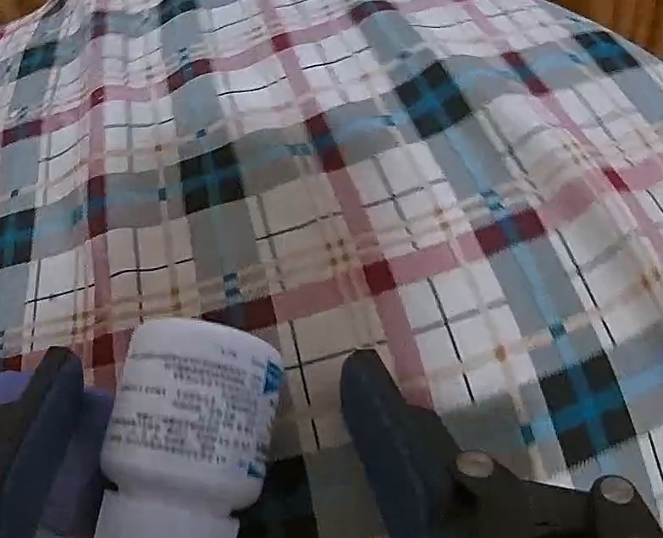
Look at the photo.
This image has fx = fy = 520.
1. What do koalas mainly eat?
Eucalyptus leaves.
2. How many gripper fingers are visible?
Two fingers.
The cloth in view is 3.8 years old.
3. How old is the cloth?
The cloth is 3.8 years old.
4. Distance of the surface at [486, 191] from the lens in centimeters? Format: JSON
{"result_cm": 15.1}
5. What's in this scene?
A white bottle with small printed text sits between two dark gripper fingers. Beneath it is a rumpled plaid cloth in white, grey, red, blue and black. Bits of brown, wood-like surface show at the top corners.
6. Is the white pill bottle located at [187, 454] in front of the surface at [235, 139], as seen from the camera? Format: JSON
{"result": true}
